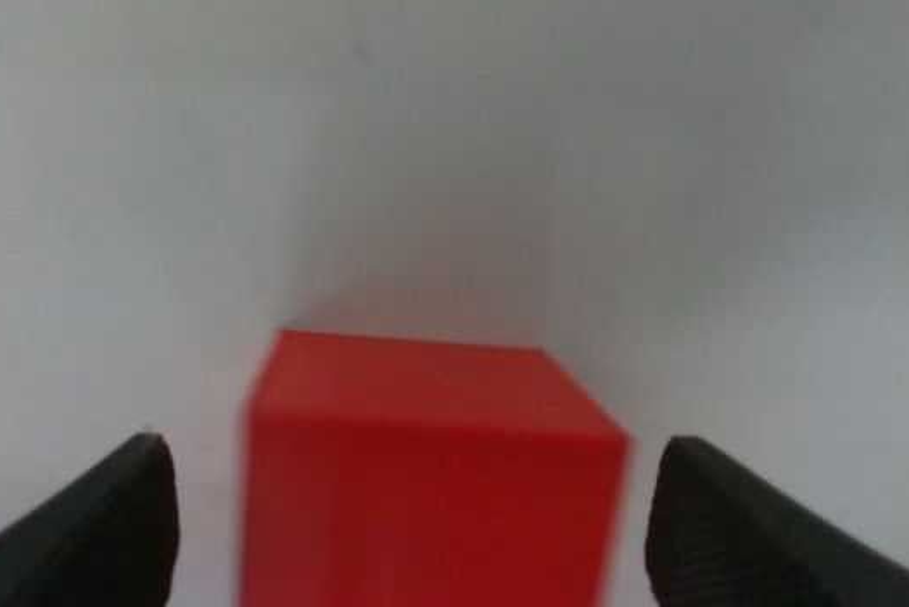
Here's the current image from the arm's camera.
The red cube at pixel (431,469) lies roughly 0.7 centimetres from the fingertips.
